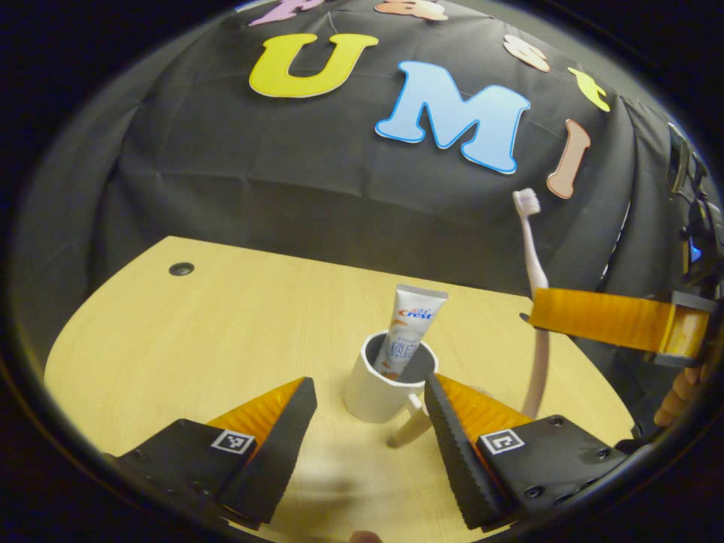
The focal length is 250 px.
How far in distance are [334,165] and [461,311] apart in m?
0.427

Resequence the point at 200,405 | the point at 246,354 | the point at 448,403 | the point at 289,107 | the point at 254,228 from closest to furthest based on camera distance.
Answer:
the point at 448,403 < the point at 200,405 < the point at 246,354 < the point at 289,107 < the point at 254,228

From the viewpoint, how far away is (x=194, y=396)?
0.571ft

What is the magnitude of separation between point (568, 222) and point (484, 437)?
2.357ft

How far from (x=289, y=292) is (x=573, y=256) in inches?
30.23

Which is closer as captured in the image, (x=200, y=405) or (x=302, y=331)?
(x=200, y=405)

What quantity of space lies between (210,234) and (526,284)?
85.7 centimetres

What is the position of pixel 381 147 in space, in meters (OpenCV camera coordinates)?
(0.034, -0.274, 0.412)

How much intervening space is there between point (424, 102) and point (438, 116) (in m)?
0.043

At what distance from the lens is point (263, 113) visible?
1.183 ft

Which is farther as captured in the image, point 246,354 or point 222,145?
point 222,145

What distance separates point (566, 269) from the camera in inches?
21.10

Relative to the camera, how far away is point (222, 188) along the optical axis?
0.441m

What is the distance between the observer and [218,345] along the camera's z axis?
0.249 m

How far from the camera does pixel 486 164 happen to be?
1.355 ft

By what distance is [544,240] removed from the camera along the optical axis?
0.520 m

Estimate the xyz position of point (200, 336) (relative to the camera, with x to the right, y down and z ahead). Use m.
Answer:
(-0.210, 0.093, 0.251)

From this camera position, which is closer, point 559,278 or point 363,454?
point 363,454

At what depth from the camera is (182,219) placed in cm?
46.7

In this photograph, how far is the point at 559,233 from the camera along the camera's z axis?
1.649 feet

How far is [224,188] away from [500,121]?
0.617 meters

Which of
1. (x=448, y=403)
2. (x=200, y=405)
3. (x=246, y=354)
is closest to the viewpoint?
(x=448, y=403)

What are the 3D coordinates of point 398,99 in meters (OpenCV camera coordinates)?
(0.065, -0.381, 0.351)
